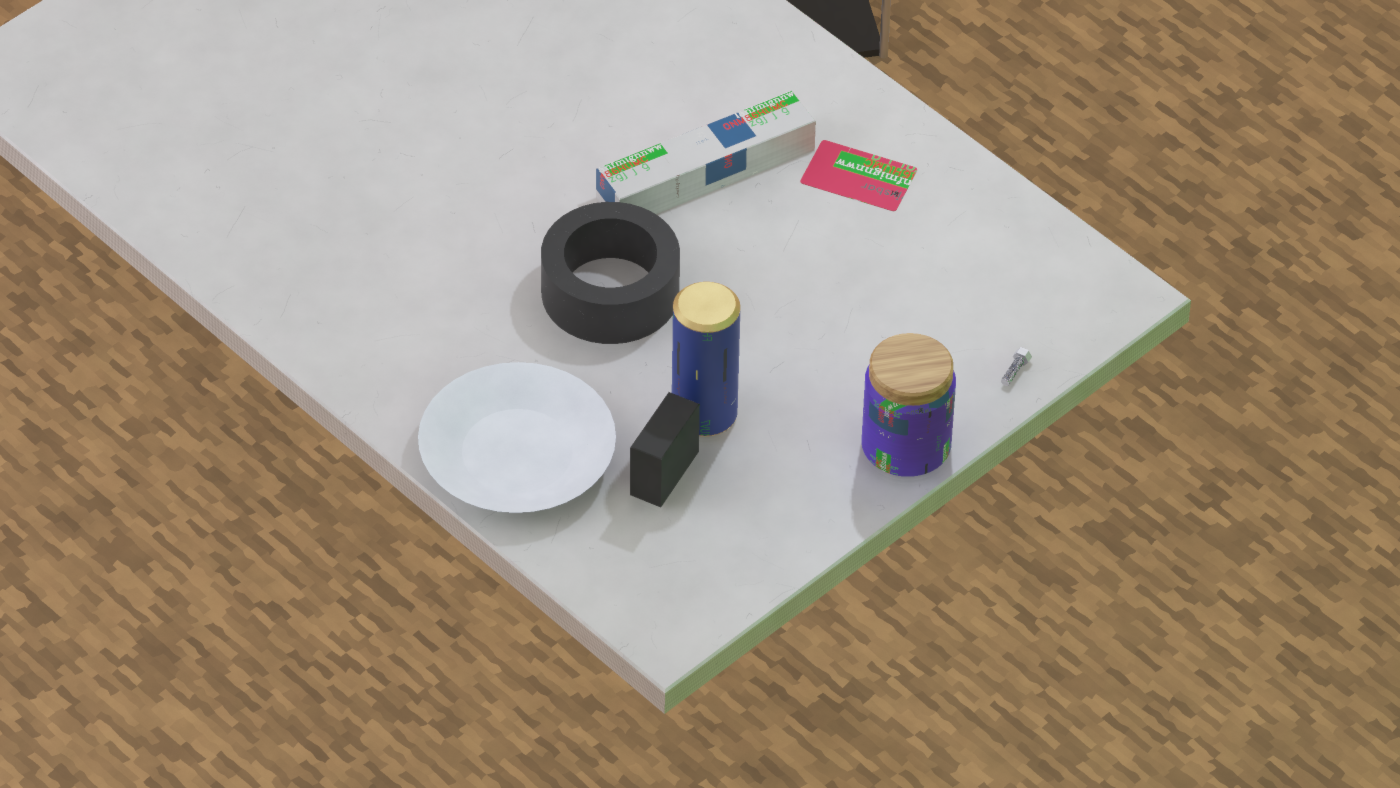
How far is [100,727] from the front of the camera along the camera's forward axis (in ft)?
16.954

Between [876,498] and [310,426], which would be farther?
[310,426]

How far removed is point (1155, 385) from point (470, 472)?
1.336 m

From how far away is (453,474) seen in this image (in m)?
4.288

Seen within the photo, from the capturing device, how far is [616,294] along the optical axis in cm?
436.8

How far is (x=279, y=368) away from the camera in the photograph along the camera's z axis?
4376 mm

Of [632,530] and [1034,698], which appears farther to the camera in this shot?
[1034,698]

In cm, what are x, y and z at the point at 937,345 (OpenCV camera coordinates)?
(18.7, -3.8, 426.5)

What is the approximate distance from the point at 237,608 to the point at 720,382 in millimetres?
1108

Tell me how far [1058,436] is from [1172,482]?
126mm

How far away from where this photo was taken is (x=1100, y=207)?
562.9 centimetres

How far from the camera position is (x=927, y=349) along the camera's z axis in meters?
4.262

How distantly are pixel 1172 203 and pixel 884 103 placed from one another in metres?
1.109

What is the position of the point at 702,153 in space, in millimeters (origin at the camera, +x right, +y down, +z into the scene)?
(2, -199, 4487)

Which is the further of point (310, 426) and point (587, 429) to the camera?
point (310, 426)

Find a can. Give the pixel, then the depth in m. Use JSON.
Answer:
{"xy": [707, 353], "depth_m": 4.252}

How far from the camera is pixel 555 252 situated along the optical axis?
14.425 ft

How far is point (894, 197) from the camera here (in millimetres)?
4507
